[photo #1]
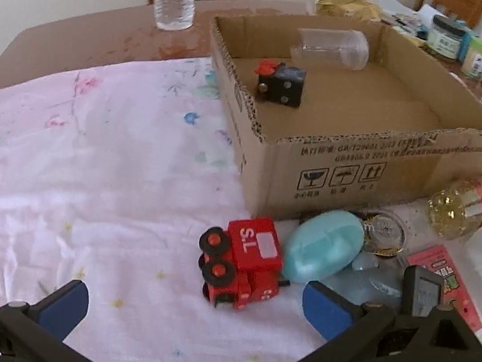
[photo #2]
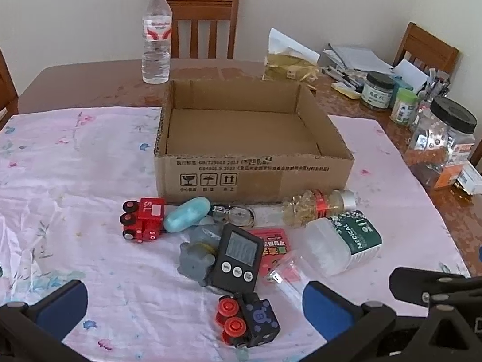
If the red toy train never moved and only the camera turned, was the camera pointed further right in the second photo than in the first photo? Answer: yes
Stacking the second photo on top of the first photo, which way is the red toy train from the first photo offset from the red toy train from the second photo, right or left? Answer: right
